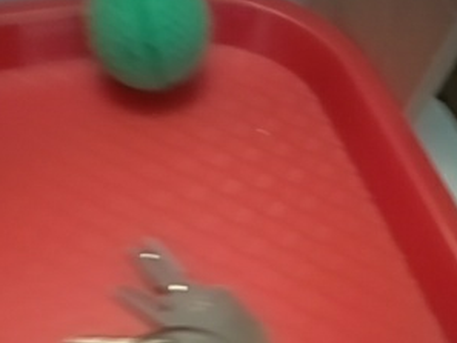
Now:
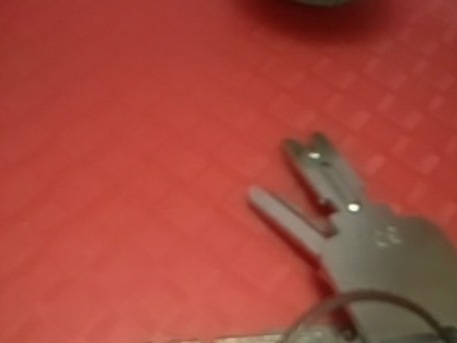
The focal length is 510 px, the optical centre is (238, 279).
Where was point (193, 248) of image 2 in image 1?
[83, 260]
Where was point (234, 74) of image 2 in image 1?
[98, 145]
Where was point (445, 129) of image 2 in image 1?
[238, 160]
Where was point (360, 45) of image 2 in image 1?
[181, 110]
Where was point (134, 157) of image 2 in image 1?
[40, 210]
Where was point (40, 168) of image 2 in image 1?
out of view
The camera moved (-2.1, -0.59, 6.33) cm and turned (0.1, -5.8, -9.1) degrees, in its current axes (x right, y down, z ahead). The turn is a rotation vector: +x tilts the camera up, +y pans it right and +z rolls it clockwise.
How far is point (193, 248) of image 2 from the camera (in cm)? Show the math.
Match in image 1: (83, 260)
Lens distortion: small
With the camera's turn undone = (83, 260) rotated by (-0.1, 5.8, 9.1) degrees = (142, 242)
Parallax in x = 142 - 193 = -51 px
Pixels from centre = 142 - 238 = -96 px
Depth = (focal length · move right - pixels from centre · move ahead) / parallax = (510 · (-2.1) - (-96) · 6.33) / (-51) = (-1071 - (-607.68)) / (-51) = -463.32 / (-51) = 9.1 cm
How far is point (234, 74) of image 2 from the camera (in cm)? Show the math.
Match in image 1: (98, 145)
Lens distortion: small
With the camera's turn undone = (98, 145) rotated by (-0.1, 5.8, 9.1) degrees = (174, 133)
Parallax in x = 174 - 234 = -60 px
Pixels from centre = 174 - 238 = -64 px
Depth = (focal length · move right - pixels from centre · move ahead) / parallax = (510 · (-2.1) - (-64) · 6.33) / (-60) = (-1071 - (-405.12)) / (-60) = -665.88 / (-60) = 11.1 cm
